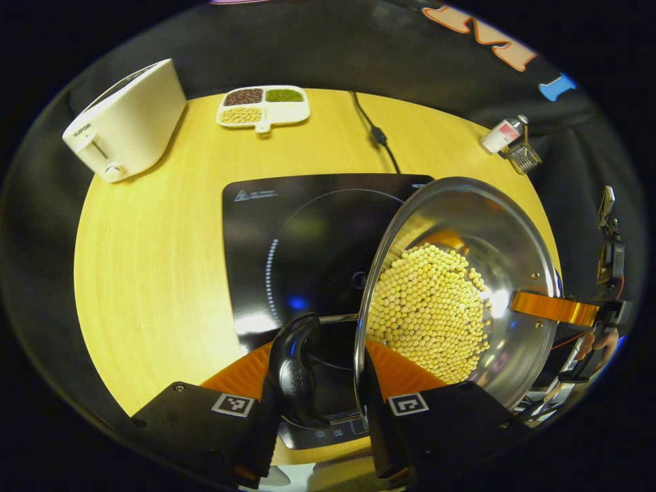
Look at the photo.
Depth of the black induction cooktop at (x=294, y=239) from the viewer? Tell me briefly.

Around 20 cm.

Tell me which of point (x=171, y=207) and point (x=198, y=383) is more distant from the lens. Answer in a sentence.

Point (x=171, y=207) lies farther out.

What's the range from the camera to point (x=492, y=216)? Answer in a sentence.

Its depth is about 18 cm.

